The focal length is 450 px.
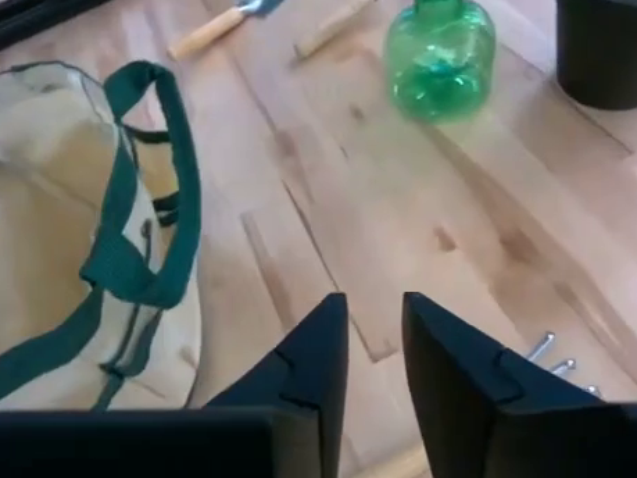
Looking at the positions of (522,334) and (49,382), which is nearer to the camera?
(49,382)

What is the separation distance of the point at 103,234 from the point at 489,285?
0.225 m

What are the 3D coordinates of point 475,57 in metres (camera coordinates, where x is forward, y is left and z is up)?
(0.328, -0.117, 0.135)

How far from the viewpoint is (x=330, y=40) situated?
0.444 metres

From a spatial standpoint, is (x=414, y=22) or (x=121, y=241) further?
(x=414, y=22)

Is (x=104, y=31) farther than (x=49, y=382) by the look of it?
Yes

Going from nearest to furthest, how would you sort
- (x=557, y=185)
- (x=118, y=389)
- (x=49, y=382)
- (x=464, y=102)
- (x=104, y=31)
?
1. (x=49, y=382)
2. (x=118, y=389)
3. (x=557, y=185)
4. (x=464, y=102)
5. (x=104, y=31)

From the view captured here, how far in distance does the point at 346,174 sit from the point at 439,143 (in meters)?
0.077

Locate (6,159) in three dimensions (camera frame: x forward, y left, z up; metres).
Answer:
(0.296, 0.199, 0.051)

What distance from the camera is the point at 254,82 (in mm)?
441

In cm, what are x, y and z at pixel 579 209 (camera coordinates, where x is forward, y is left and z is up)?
(29.8, -17.8, 2.0)

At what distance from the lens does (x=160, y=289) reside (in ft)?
0.610

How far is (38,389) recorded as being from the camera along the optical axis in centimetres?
18.8

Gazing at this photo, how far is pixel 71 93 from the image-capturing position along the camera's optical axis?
0.930ft

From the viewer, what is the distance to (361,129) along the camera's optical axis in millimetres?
379

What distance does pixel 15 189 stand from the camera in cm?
29.8

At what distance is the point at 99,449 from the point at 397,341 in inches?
10.42

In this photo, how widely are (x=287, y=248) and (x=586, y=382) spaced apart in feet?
0.693

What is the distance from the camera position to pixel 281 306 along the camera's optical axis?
1.041ft

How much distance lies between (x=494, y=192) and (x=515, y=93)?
99 millimetres

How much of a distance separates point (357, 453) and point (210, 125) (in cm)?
30.9

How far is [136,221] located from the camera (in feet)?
0.717

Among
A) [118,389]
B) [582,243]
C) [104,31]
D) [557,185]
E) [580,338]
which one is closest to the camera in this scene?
[118,389]
